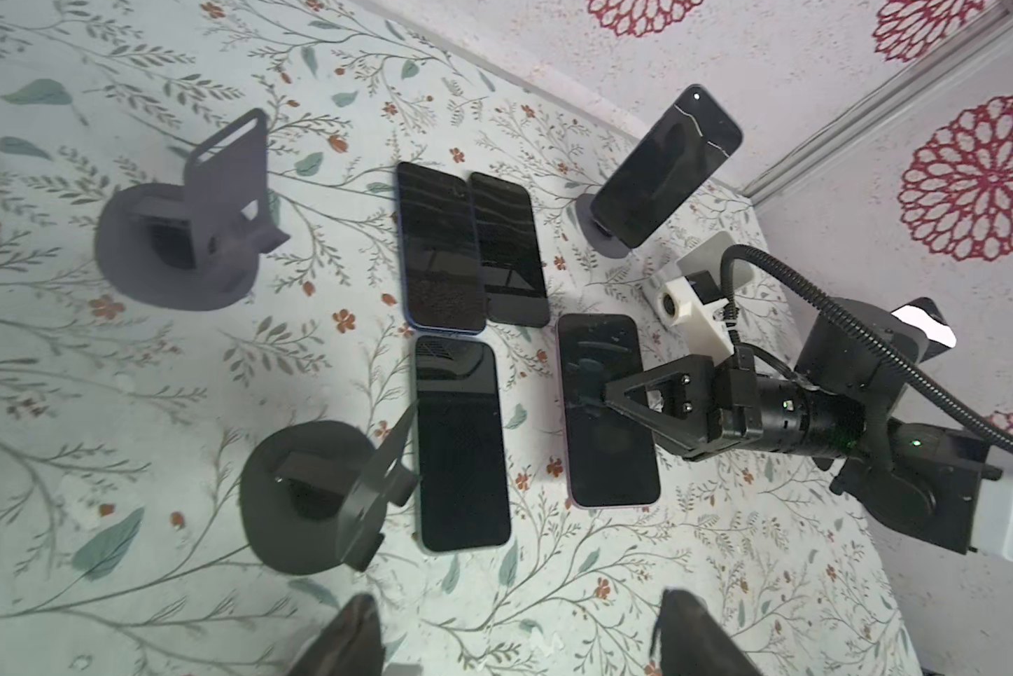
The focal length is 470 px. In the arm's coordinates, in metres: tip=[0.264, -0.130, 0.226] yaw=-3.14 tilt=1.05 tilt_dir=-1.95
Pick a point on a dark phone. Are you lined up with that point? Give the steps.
Dark phone: pixel (610, 445)
Going straight down, the gripper lands at: (299, 615)
Offset right in the image ≈ 0.200 m
Offset up in the image ≈ 0.109 m
Image right, in the arm's axes = (cos(yaw), sin(yaw)) = (cos(-3.14), sin(-3.14)) = (-1.000, -0.002)
Image up, in the arm's axes = (-sin(yaw), cos(yaw)) = (0.002, -1.000)
Move = offset right * image right + offset up * image up = 0.200 * (-1.000, -0.002) + 0.109 * (0.002, -1.000) = (-0.200, -0.109) m
New position = tip + move = (0.264, -0.130) + (-0.200, -0.109) = (0.064, -0.239) m
Distance to move = sqrt((-0.200)^2 + (-0.109)^2) = 0.228 m
Lined up (within 0.02 m)? 0.228 >= 0.02, so no
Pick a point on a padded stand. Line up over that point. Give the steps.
Padded stand: pixel (180, 276)
Going straight down, the gripper lands at: (299, 615)
Offset right in the image ≈ -0.101 m
Offset up in the image ≈ 0.172 m
Image right, in the arm's axes = (cos(yaw), sin(yaw)) = (cos(-3.14), sin(-3.14)) = (-1.000, -0.002)
Image up, in the arm's axes = (-sin(yaw), cos(yaw)) = (0.002, -1.000)
Move = offset right * image right + offset up * image up = -0.101 * (-1.000, -0.002) + 0.172 * (0.002, -1.000) = (0.101, -0.172) m
New position = tip + move = (0.264, -0.130) + (0.101, -0.172) = (0.365, -0.302) m
Distance to move = sqrt(0.101^2 + (-0.172)^2) = 0.199 m
Lined up to begin with (within 0.02 m)? 0.199 >= 0.02, so no
